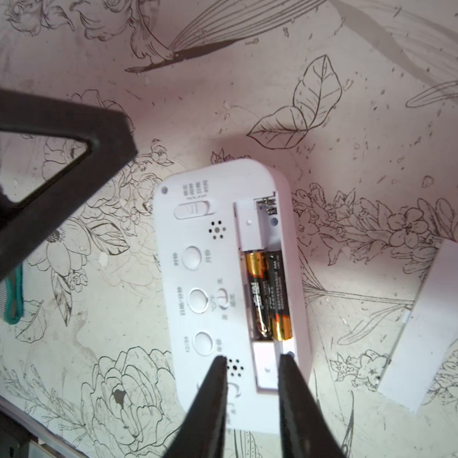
left/right shift for the white cover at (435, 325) (metres; positive means right): +0.10
the white cover distance along gripper axis (metres): 0.05
the alarm distance from viewpoint (metres): 0.14
